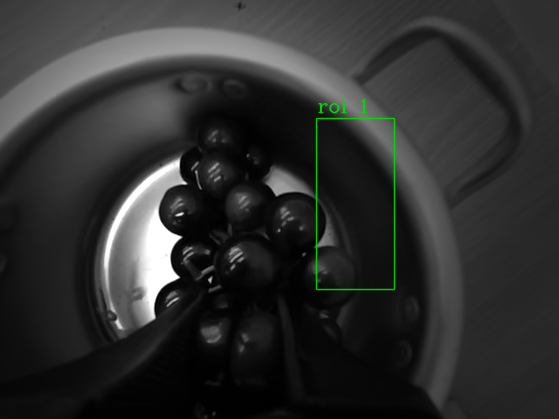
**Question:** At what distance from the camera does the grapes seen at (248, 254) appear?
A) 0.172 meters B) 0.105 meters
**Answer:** B

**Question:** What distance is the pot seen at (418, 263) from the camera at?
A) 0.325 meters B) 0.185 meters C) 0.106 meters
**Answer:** C

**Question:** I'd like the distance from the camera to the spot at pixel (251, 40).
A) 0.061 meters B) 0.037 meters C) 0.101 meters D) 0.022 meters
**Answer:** C

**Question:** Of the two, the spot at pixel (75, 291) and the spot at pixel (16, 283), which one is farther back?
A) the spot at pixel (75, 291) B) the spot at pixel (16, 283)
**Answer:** A

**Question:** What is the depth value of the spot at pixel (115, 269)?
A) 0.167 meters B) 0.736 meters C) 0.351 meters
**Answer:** A

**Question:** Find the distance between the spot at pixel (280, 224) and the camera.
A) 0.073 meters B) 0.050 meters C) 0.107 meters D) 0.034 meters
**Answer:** C

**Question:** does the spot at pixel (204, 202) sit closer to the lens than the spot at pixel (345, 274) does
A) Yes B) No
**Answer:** B

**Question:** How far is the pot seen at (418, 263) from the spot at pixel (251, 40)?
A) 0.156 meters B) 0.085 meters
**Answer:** B

